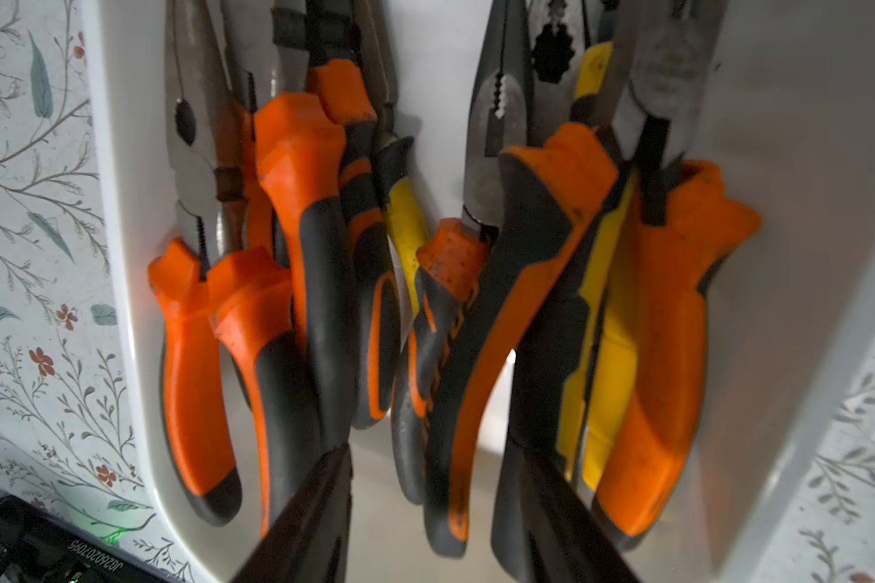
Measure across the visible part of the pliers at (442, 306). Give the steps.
Actual size ≈ 13.7 cm
Opposite edges: (396, 470), (526, 16)
Size in pixels = √((526 - 396)² + (470 - 16)²) = 472 px
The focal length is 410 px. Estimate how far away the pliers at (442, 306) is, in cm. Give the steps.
Distance = focal length · actual size / size in pixels = 410 · 13.7 / 472 = 11.9 cm
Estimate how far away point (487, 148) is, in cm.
11.3
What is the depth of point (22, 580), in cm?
29.4
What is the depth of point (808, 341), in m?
0.073
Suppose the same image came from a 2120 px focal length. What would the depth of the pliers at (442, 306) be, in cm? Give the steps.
Distance = focal length · actual size / size in pixels = 2120 · 13.7 / 472 = 61.5 cm
